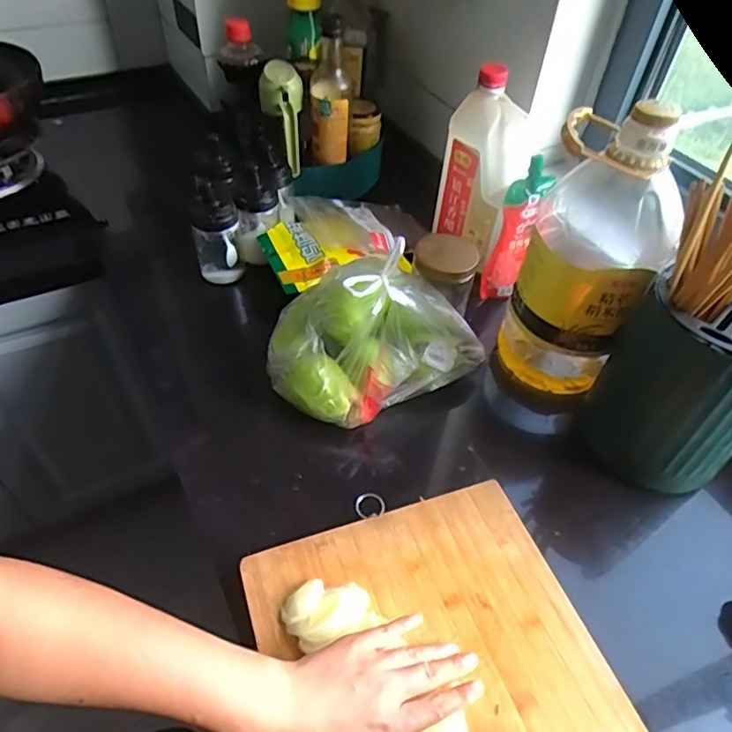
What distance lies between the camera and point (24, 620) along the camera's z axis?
321 millimetres

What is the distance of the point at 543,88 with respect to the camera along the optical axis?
0.787 m

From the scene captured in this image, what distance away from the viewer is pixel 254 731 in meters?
0.366

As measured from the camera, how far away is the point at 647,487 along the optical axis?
0.594m

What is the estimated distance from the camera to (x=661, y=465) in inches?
22.36

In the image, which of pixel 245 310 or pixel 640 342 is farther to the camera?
pixel 245 310

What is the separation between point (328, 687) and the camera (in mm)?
395

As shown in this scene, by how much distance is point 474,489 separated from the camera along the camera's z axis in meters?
0.570

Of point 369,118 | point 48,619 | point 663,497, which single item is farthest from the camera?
point 369,118

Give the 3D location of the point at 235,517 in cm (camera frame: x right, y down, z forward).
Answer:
(-12.8, 14.9, 54.9)

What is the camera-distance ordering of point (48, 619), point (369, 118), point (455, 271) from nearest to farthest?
point (48, 619)
point (455, 271)
point (369, 118)

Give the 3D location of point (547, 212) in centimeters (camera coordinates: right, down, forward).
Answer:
(21.0, -17.7, 64.3)

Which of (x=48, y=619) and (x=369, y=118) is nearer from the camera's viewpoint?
(x=48, y=619)

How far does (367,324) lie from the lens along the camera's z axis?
22.98 inches

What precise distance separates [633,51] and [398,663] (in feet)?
2.684

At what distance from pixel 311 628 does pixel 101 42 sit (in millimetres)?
1285

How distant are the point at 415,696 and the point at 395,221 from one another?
2.213ft

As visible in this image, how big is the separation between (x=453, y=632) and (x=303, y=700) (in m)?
0.151

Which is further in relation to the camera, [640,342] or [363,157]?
[363,157]

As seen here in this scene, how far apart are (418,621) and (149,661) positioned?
212mm

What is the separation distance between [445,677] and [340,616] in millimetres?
95

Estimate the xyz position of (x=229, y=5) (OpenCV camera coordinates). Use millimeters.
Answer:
(-247, -654, 1008)

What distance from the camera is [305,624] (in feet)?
1.521
